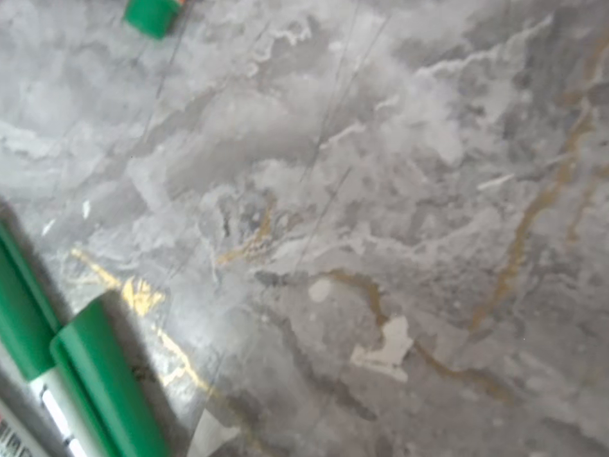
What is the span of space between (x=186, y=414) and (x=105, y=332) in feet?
0.093

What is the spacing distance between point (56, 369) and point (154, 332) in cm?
2.6

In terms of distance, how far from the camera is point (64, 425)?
0.093 meters

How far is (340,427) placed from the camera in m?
0.099

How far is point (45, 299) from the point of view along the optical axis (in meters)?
0.096

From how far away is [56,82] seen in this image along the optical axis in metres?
0.095

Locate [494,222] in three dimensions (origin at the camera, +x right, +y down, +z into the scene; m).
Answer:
(0.036, 0.000, 0.094)

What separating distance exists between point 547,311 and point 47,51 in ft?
0.394

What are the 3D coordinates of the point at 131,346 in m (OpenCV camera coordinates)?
(-0.044, 0.028, 0.100)

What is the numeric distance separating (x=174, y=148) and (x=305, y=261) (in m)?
0.038

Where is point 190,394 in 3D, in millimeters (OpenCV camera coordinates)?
(-29, 38, 100)

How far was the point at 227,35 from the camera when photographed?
0.306 feet

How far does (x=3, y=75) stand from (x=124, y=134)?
34 mm

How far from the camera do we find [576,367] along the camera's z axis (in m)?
0.096

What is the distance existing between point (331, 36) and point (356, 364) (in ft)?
0.211

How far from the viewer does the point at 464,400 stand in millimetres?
97

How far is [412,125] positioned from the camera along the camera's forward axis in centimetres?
9.3

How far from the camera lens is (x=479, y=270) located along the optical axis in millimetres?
95
